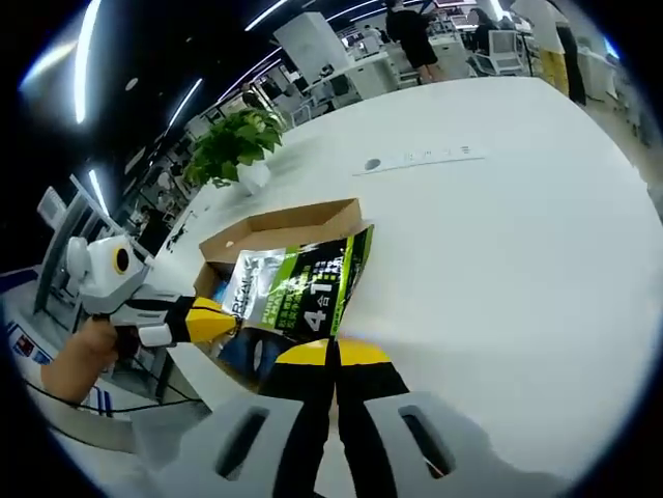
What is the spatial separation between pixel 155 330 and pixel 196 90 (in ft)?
21.092

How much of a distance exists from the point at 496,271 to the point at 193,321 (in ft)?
1.074

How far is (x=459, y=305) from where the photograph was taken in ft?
0.702

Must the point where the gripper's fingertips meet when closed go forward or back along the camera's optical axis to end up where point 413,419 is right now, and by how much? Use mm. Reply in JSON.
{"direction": "back", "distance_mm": 80}

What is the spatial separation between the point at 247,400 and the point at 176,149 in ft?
23.072

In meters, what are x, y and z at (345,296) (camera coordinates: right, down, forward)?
(0.008, 0.033, 0.139)

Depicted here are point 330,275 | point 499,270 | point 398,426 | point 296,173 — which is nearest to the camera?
point 398,426

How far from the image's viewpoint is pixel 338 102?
3.684 m

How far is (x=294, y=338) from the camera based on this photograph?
5.48 inches

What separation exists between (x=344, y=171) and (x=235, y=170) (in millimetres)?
321

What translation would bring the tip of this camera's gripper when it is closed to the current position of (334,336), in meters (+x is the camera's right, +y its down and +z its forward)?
(-0.010, 0.002, 0.000)

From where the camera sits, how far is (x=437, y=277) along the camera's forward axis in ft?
0.817

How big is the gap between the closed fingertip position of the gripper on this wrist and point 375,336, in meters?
0.136

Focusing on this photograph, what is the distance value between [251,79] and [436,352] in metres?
6.583

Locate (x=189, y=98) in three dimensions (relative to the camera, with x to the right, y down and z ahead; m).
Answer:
(-3.720, -3.809, 3.762)

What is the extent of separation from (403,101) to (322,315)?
31.88 inches

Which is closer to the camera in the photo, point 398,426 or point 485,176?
point 398,426

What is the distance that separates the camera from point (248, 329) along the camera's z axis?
166mm

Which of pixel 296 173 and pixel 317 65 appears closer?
pixel 296 173

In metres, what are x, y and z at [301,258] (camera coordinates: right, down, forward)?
(-0.025, 0.011, 0.177)

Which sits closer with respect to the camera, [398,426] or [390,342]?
[398,426]

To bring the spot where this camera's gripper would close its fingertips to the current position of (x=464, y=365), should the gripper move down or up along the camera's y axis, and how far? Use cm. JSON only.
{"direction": "down", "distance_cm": 7.1}

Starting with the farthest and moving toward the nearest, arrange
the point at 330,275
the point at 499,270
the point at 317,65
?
the point at 317,65 > the point at 499,270 > the point at 330,275

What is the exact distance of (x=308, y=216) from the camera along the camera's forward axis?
0.408 metres

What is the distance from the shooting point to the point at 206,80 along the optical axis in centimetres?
367.5

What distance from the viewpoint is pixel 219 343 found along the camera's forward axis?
0.564 feet

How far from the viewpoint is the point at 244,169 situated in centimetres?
66.6
